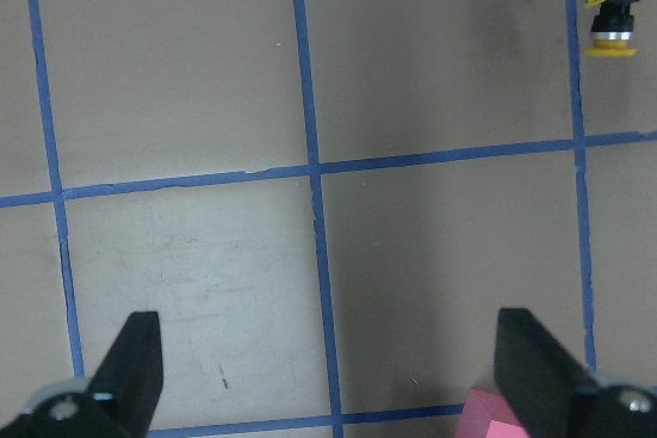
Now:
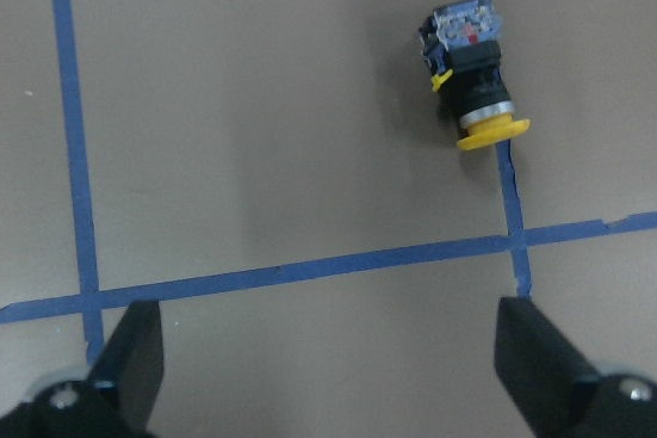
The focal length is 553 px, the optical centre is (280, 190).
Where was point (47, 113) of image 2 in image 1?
[288, 59]
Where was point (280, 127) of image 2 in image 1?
[427, 69]
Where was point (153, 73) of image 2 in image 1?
[350, 34]
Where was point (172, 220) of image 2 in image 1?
[360, 124]
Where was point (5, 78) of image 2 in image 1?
[264, 37]
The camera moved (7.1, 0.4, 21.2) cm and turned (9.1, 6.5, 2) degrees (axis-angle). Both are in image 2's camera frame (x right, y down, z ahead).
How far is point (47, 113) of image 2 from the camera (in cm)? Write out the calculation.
In image 1: (288, 59)
Lens distortion: small
Corrected for the turn = (288, 59) rotated by (-9.1, -6.5, -2) degrees = (223, 150)
Parallax in x = 223 - 47 = 176 px
Pixels from centre = 223 - 280 = -57 px
Depth = (focal length × move right - pixels from centre × move ahead) / parallax = (553 × 7.1 - (-57) × 21.2) / 176 = (3926.3 - (-1208.4)) / 176 = 5134.7 / 176 = 29.2 cm
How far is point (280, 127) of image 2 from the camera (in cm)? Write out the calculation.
In image 1: (427, 69)
Lens distortion: small
Corrected for the turn = (427, 69) rotated by (-9.1, -6.5, -2) degrees = (356, 157)
Parallax in x = 356 - 280 = 76 px
Pixels from centre = 356 - 280 = 76 px
Depth = (focal length × move right - pixels from centre × move ahead) / parallax = (553 × 7.1 - 76 × 21.2) / 76 = (3926.3 - 1611.2) / 76 = 2315.1 / 76 = 30.5 cm
